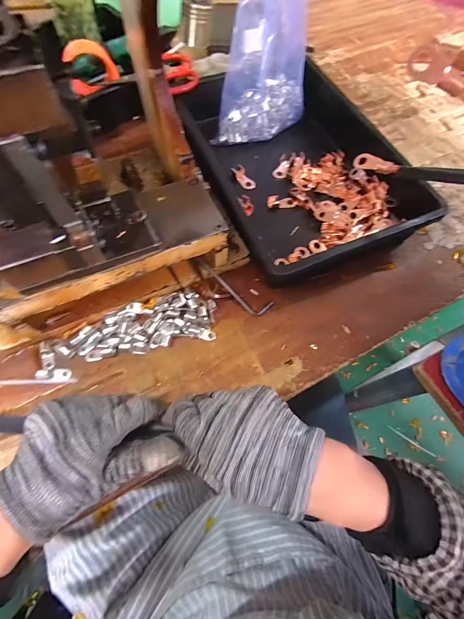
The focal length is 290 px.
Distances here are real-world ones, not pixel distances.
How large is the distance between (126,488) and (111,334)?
159 mm

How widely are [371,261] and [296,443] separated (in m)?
0.289

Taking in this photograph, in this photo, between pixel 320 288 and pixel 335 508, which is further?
pixel 320 288

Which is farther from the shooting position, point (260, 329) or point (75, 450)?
point (260, 329)

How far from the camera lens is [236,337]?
347 millimetres

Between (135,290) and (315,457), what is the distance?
0.260 m

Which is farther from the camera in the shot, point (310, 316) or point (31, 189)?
point (310, 316)

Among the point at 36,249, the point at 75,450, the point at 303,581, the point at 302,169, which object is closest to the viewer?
the point at 75,450

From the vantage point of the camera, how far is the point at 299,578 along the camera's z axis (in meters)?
0.306

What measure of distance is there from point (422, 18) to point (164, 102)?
0.800 metres

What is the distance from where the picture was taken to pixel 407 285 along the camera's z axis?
38.6 cm

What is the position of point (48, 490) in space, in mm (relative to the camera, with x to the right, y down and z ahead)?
(-118, 116, 188)

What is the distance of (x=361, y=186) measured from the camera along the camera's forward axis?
434 mm

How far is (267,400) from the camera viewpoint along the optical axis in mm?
224

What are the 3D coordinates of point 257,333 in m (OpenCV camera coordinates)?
(0.031, 0.029, 0.349)

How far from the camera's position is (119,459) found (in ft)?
0.684

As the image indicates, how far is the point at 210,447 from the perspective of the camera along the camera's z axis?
196 mm

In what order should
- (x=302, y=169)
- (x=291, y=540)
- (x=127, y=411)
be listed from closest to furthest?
(x=127, y=411) → (x=291, y=540) → (x=302, y=169)

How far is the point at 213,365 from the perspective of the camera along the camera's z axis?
0.332 m

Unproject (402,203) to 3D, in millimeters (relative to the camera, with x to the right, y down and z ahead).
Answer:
(232, -145, 401)

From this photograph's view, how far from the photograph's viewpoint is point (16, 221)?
0.634 feet

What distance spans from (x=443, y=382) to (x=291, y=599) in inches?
10.89

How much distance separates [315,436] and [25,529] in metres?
0.201
